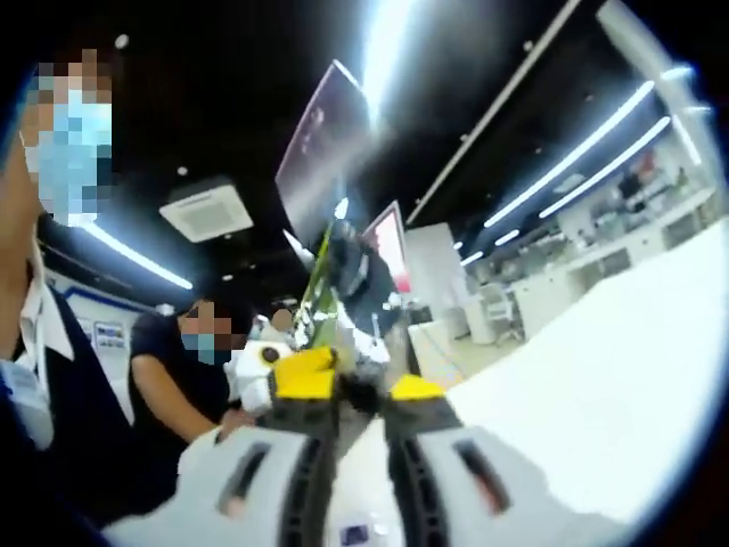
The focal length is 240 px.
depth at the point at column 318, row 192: 0.74 m
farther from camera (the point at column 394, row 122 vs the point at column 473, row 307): the point at column 473, row 307
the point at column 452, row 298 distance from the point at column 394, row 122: 2.94 m
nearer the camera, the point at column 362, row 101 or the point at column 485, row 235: the point at column 362, row 101
